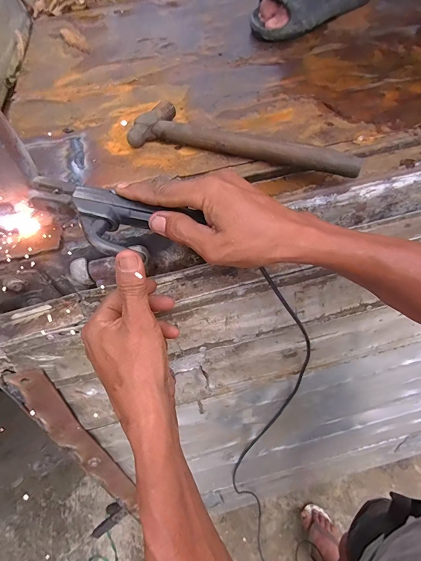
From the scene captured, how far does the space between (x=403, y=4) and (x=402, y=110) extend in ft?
1.31

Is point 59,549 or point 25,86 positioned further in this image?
point 59,549

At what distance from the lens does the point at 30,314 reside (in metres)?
0.35

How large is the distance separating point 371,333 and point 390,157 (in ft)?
0.78

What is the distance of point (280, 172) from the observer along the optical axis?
0.38 meters

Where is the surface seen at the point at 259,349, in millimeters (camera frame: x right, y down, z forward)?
(65, 92, 424)

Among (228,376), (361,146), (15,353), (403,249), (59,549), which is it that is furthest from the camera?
(59,549)

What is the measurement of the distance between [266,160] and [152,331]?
9.57 inches

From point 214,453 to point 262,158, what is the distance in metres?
0.55

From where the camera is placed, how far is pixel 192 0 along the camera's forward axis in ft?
2.50

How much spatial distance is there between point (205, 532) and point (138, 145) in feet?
1.38

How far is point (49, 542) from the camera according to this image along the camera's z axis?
45.78 inches

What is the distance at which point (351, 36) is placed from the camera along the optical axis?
0.56 metres

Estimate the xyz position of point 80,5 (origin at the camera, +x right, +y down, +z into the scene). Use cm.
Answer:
(-33.6, -71.2, 81.6)

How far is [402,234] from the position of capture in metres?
0.38

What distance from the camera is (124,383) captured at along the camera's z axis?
248 mm

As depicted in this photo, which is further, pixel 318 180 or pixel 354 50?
pixel 354 50

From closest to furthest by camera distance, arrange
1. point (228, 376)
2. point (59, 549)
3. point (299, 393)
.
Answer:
point (228, 376), point (299, 393), point (59, 549)

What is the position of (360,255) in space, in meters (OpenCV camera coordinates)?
(0.127, -0.021, 0.268)

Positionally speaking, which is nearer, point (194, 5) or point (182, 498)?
point (182, 498)

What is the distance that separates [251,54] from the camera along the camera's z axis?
1.828 ft

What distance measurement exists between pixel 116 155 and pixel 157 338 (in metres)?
0.28

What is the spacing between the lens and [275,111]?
0.44 m
